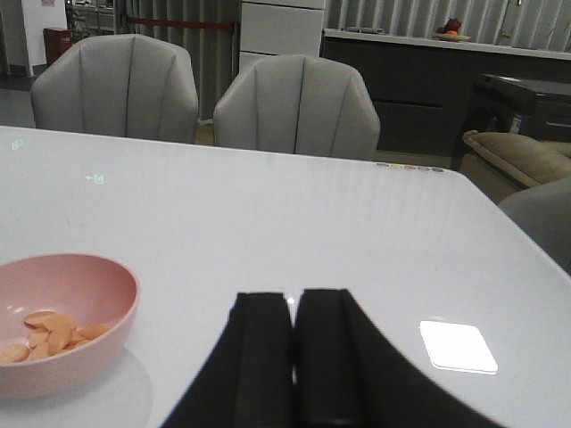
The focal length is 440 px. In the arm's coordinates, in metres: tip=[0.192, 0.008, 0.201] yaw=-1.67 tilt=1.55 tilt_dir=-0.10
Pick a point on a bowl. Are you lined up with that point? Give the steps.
Bowl: pixel (86, 287)
Spot straight below the gripper: (294, 324)
Gap right in the image ≈ -0.170 m
Gap up in the image ≈ 0.229 m
Image right, in the arm's axes = (cos(yaw), sin(yaw)) = (cos(-1.67), sin(-1.67)) = (-0.099, -0.995)
Image up, in the arm's axes = (-sin(yaw), cos(yaw)) = (0.995, -0.099)
Move = gap right × image right + gap up × image up = -0.170 × (-0.099, -0.995) + 0.229 × (0.995, -0.099) = (0.245, 0.146) m
Goal = tip + move = (0.192, 0.008) + (0.245, 0.146) = (0.437, 0.154) m
Distance to move = √(0.245² + 0.146²) = 0.285 m
Lined up (within 0.02 m)? 0.285 ≥ 0.02, so no
